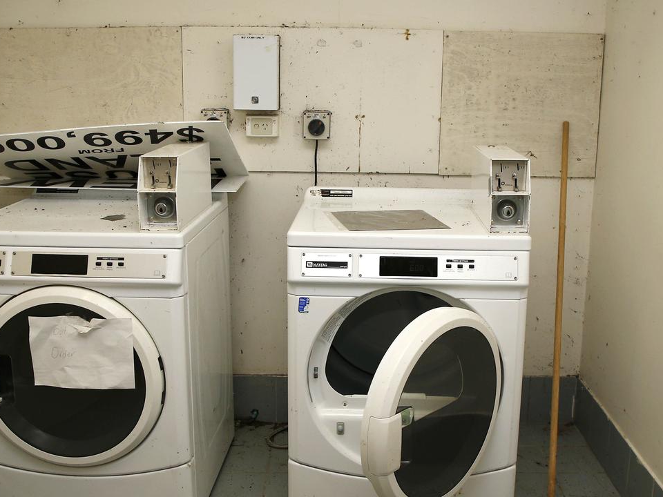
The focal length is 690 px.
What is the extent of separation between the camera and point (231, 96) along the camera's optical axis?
281cm

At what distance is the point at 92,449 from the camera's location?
2157 mm

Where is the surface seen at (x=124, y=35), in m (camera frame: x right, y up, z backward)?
(-0.84, 0.87, -2.79)

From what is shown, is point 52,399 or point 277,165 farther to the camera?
point 277,165

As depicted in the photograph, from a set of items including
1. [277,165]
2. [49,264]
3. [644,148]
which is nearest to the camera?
[49,264]

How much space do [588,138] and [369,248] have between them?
4.33ft

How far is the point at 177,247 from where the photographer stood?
6.74ft

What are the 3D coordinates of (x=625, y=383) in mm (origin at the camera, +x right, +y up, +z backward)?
(1099, -505, -2585)

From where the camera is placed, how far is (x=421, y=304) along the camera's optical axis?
2.16 m

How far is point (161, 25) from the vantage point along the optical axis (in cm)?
278

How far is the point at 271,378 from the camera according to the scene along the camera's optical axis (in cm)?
306

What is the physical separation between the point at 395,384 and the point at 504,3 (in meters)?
1.81

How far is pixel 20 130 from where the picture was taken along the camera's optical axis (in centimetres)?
286

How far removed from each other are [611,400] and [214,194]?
1.75m

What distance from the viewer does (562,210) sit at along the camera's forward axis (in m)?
2.75

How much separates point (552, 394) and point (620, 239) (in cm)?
72

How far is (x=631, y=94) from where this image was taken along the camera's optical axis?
2.56 meters

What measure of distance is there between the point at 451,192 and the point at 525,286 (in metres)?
0.68

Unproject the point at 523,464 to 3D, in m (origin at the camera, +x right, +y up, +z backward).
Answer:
(0.77, -0.87, -2.77)

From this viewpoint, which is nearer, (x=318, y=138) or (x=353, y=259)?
(x=353, y=259)

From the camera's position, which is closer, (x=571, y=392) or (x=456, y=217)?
(x=456, y=217)

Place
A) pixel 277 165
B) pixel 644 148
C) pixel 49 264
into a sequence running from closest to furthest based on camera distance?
pixel 49 264
pixel 644 148
pixel 277 165

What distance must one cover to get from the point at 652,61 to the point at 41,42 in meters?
2.34
